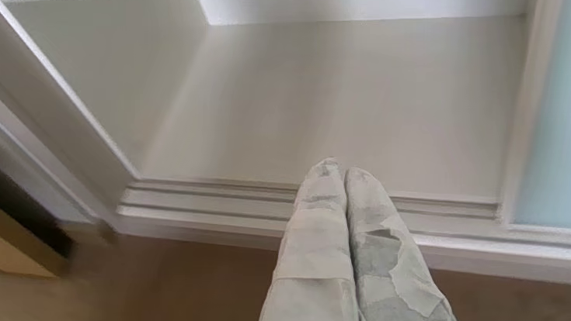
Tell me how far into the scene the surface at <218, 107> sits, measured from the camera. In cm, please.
Depth: 109.5 cm.
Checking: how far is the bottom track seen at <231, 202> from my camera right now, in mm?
966 mm.
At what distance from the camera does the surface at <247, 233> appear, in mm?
The depth is 935 mm.
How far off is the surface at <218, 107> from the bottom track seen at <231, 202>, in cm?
About 23.7 cm apart.
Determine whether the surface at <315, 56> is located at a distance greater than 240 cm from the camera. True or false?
false
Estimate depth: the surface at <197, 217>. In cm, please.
The depth is 96.3 cm.
